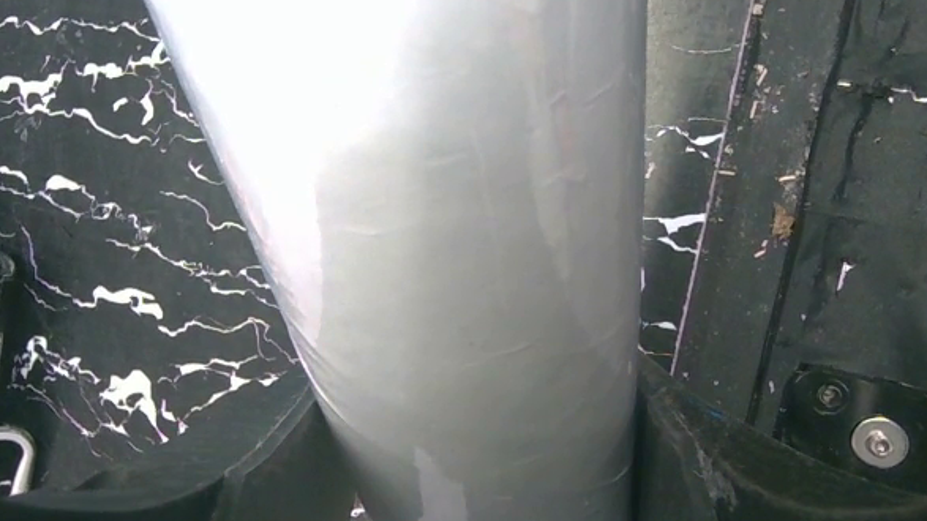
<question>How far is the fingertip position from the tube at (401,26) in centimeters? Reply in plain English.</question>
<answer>roughly 9.3 cm</answer>
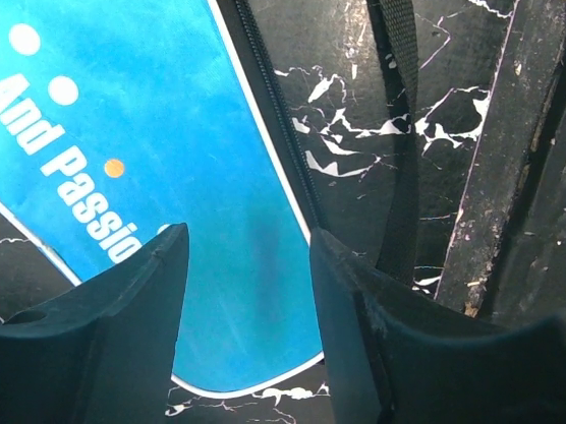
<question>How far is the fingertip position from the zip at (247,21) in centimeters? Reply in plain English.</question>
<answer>roughly 9.3 cm</answer>
